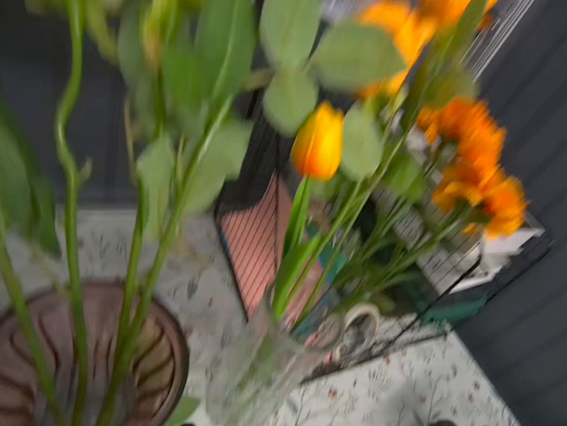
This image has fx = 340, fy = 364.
Question: Judging from the image, how far is the surface at (215, 17) from the surface at (396, 83) (inches)? Tell me briefly.
Answer: 5.7 in or so.

Question: is the surface at (236, 410) further away than 32 in from cam
True or false?
Answer: False.

Question: Estimate depth: the surface at (439, 289). Give it in inches. Tell me briefly.
Answer: I'd say 17.1 in.

Question: Is the surface at (215, 17) in excess of 4 in from the lens? True or false?
Answer: True.

